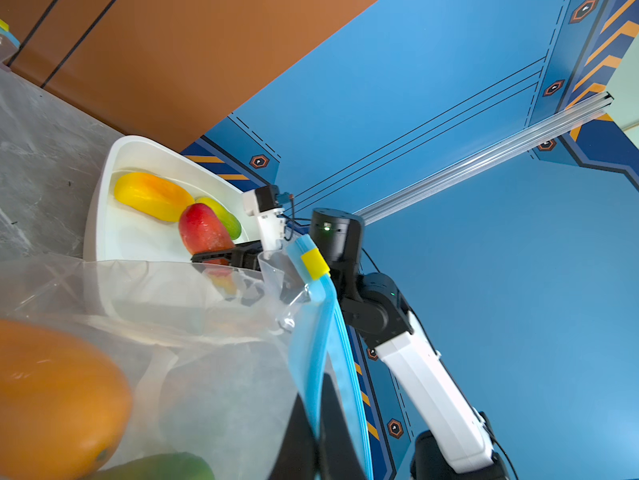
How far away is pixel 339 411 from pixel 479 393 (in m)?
0.83

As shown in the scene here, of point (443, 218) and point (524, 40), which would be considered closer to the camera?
point (524, 40)

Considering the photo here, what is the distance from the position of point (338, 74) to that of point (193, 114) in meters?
0.27

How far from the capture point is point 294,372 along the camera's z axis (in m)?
0.08

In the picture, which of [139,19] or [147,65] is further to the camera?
[147,65]

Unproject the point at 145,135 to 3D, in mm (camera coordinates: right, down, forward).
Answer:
(-324, -184, 495)

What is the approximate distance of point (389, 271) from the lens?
906mm

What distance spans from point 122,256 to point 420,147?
0.71 m

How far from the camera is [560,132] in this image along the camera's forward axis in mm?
749

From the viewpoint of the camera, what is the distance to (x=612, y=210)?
2.219 ft

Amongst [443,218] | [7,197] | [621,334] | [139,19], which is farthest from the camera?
[443,218]

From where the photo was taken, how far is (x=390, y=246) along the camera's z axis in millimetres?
925

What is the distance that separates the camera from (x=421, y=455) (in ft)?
1.29

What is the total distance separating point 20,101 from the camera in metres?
0.34

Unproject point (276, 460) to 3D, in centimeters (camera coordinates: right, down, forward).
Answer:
(-1.0, 4.6, 6.1)

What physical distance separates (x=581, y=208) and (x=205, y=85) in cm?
93.3

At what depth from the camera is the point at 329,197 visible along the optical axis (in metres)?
0.84
